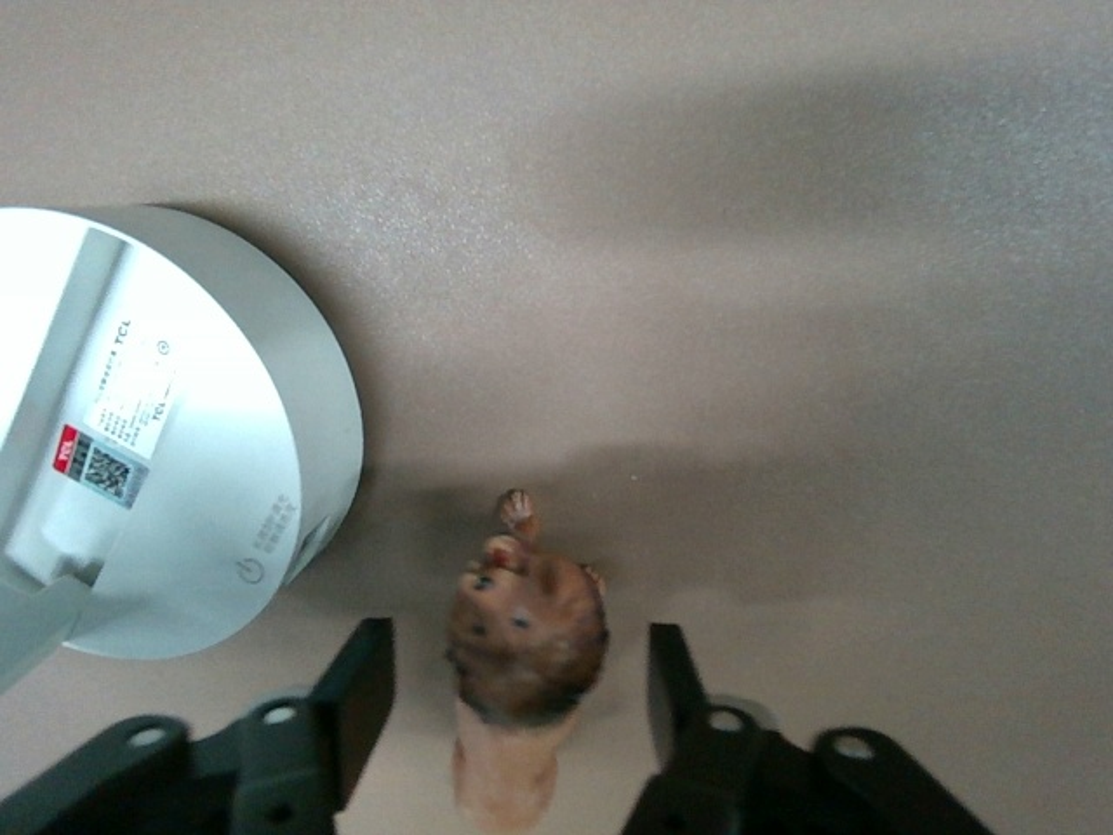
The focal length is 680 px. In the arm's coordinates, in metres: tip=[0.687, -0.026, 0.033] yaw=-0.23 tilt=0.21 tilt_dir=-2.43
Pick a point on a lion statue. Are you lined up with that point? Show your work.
Lion statue: at (526, 649)
Where the gripper would land: (519, 679)
Offset right in the picture ≈ 0.008 m
Offset up in the picture ≈ 0.028 m
Picture right, in the arm's axes = (cos(yaw), sin(yaw)) = (cos(-0.23), sin(-0.23)) = (0.974, -0.228)
Picture up, in the arm's axes = (-sin(yaw), cos(yaw)) = (0.228, 0.974)
Move = offset right × picture right + offset up × picture up = 0.008 × (0.974, -0.228) + 0.028 × (0.228, 0.974) = (0.014, 0.025) m
Target = tip + move = (0.687, -0.026) + (0.014, 0.025) = (0.701, -0.001) m
Length of the move = √(0.014² + 0.025²) = 0.029 m
Lined up (within 0.02 m)? 0.029 ≥ 0.02, so no
